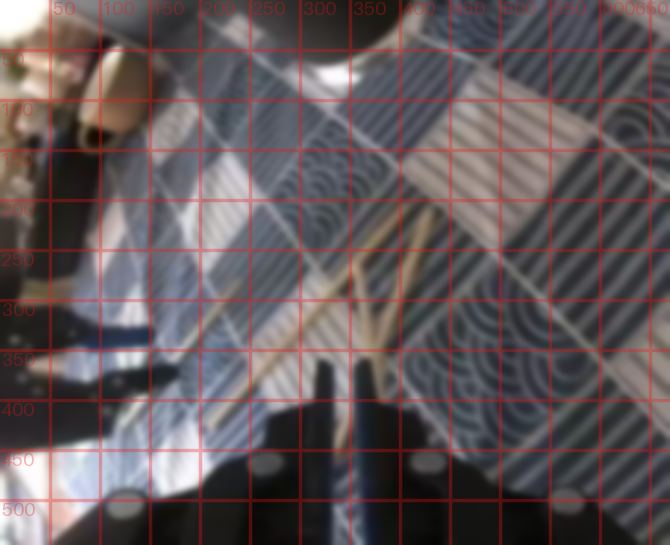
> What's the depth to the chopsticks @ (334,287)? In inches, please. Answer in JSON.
{"result_in": 9.8}
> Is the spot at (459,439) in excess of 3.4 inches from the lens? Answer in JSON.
{"result": true}
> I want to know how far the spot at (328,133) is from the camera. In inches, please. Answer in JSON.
{"result_in": 11.0}
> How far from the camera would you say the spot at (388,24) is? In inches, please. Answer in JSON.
{"result_in": 9.7}
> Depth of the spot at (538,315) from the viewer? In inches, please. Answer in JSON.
{"result_in": 7.0}
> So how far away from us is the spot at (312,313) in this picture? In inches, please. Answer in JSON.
{"result_in": 10.0}
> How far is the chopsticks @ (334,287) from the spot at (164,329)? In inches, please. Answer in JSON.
{"result_in": 6.7}
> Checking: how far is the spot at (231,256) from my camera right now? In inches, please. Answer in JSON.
{"result_in": 12.2}
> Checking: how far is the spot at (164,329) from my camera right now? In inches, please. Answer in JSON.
{"result_in": 13.5}
